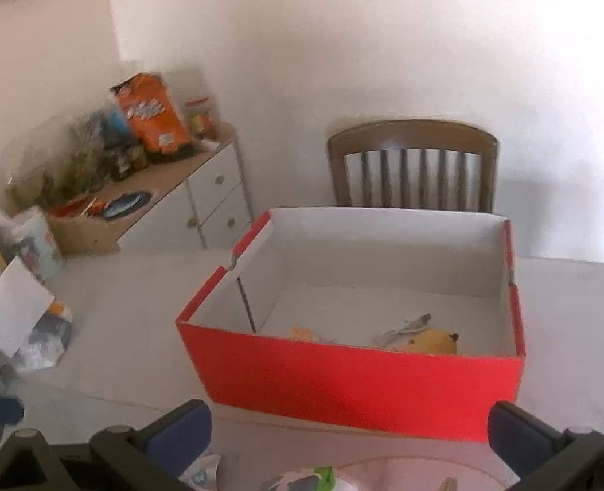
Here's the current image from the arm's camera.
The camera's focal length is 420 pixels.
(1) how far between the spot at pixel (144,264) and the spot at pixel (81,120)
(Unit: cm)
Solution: 59.7 centimeters.
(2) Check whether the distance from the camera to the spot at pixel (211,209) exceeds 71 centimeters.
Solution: Yes.
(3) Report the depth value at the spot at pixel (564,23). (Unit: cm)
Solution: 77.6 centimeters.
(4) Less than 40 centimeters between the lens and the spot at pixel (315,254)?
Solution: No.
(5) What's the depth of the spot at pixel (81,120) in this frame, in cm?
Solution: 98.0 centimeters.
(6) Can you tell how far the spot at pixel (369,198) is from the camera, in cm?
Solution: 112.9 centimeters.
